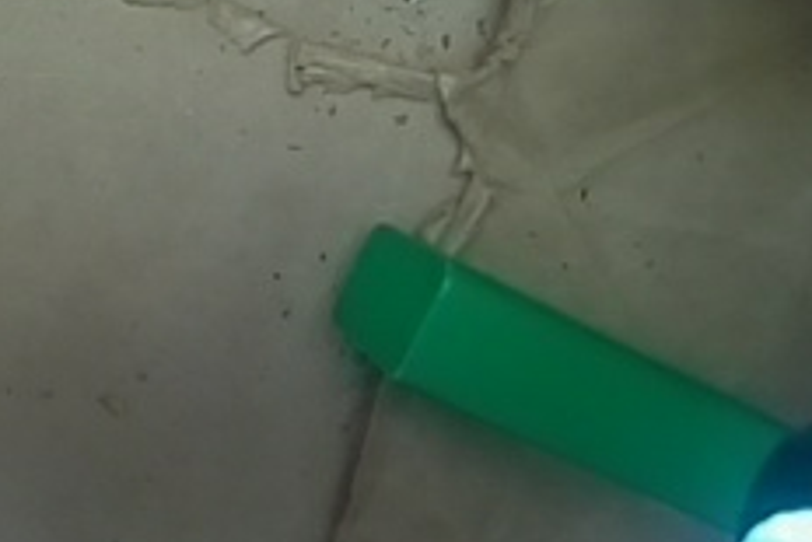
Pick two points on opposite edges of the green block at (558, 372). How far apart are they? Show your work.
Physical span ≈ 1.6 cm
Endpoints: (524, 441), (584, 322)
Apparent span = √((584 - 524)² + (441 - 322)²) = 133 px
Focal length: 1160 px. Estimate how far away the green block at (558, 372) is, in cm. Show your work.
Depth = focal length × physical span / apparent span = 1160 × 1.6 / 133 = 14.0 cm
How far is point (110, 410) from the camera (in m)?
0.173
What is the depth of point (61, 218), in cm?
16.9
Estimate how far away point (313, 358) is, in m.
0.174
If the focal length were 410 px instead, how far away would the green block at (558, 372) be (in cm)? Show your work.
Depth = focal length × physical span / apparent span = 410 × 1.6 / 133 = 4.9 cm
